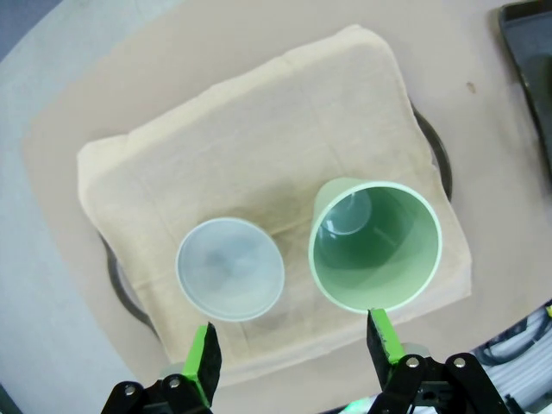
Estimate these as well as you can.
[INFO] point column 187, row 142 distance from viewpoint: 31.5 centimeters
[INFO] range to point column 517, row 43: 28.0 centimeters
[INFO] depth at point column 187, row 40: 30.5 centimeters
